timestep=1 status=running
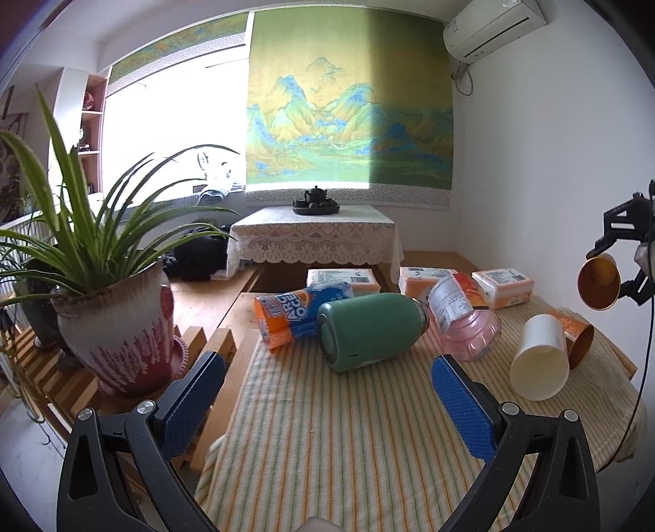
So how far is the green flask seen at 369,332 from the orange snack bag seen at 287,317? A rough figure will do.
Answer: 4 inches.
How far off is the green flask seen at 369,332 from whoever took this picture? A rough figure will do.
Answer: 10 inches.
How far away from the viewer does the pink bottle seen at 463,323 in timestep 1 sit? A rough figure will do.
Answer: 10 inches.
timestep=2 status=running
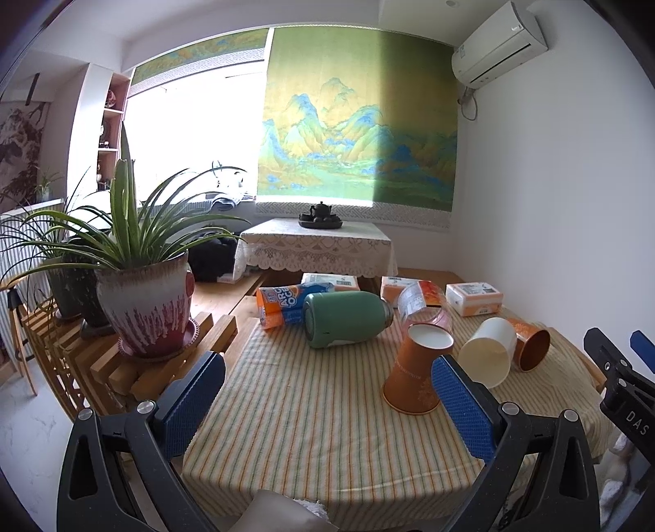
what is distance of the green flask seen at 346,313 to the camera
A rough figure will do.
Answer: 13 inches.
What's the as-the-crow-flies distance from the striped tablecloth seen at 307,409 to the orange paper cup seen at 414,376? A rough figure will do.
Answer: 5 inches.
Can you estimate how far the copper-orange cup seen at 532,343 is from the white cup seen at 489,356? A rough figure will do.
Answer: 6 inches.
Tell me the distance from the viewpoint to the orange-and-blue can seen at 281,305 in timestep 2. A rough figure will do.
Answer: 15 inches.
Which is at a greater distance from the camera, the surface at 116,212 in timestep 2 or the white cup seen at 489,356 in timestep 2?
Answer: The white cup seen at 489,356 in timestep 2.
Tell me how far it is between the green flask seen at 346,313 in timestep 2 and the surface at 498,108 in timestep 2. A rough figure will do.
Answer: 68 inches.
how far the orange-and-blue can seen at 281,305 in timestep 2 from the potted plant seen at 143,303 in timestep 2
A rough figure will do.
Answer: 8 inches.
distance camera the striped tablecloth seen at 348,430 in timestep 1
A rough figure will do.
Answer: 8 inches.
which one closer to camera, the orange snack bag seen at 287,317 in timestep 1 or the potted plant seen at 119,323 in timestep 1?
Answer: The potted plant.
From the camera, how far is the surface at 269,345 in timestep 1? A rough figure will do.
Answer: 12 inches.
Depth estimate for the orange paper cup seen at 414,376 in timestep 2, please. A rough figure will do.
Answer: 9 inches.
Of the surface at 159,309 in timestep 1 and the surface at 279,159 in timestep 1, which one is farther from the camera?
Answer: The surface at 279,159 in timestep 1.
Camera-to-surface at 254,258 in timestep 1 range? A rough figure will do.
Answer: 43 inches.
